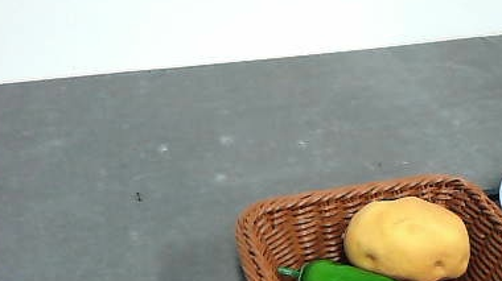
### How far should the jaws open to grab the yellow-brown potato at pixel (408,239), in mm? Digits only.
60

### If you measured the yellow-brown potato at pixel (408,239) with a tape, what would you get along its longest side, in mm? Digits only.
87

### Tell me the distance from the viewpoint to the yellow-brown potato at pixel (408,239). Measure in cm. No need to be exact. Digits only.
41

